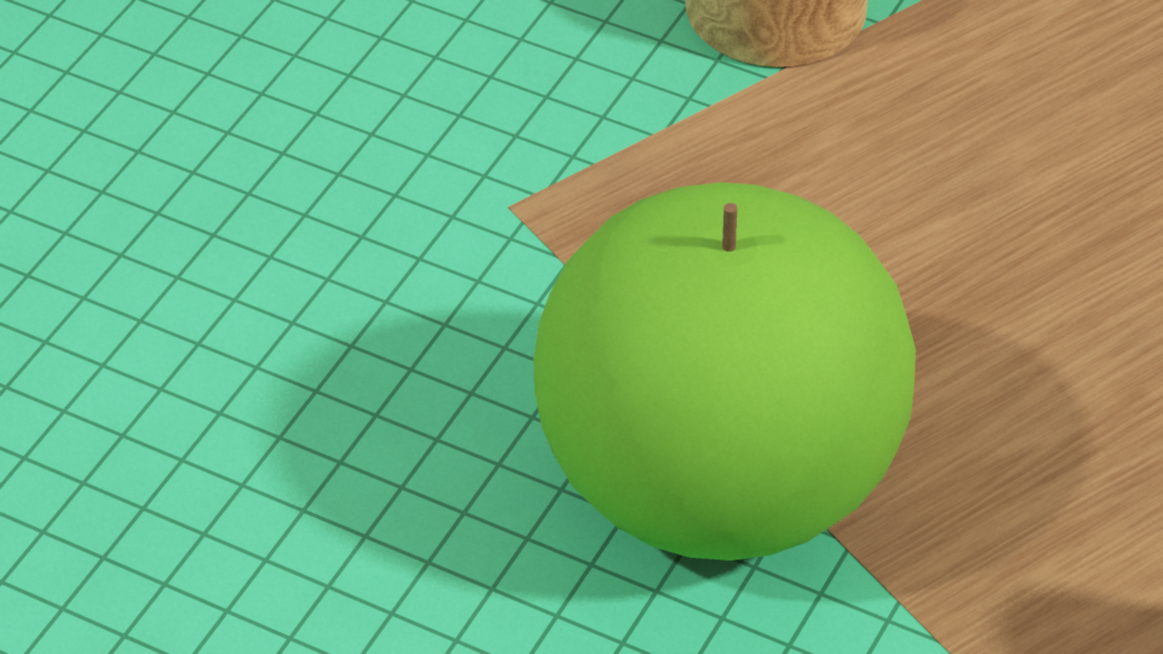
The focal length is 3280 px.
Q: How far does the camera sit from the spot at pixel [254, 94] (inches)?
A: 29 inches
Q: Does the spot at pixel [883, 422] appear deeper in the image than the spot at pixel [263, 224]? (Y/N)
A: N
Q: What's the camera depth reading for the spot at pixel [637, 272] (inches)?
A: 24 inches
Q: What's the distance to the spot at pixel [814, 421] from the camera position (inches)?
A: 23 inches
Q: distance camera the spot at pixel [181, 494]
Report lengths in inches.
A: 26 inches
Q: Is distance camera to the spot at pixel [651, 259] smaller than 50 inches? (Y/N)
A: Y
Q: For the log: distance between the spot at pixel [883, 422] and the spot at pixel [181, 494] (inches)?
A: 6 inches
